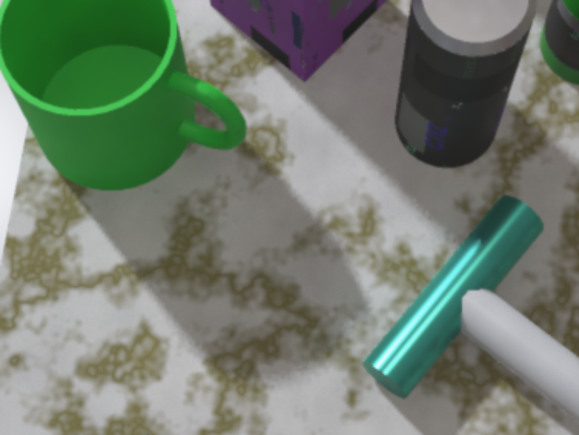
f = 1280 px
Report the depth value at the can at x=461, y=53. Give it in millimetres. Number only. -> 540
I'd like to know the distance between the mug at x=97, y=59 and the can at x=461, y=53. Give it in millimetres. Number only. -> 227
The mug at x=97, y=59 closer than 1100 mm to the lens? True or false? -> True
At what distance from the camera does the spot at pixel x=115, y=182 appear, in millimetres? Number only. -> 651
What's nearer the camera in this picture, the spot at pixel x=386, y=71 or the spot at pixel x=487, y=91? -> spot at pixel x=487, y=91
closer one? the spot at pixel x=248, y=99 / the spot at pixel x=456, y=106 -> spot at pixel x=456, y=106
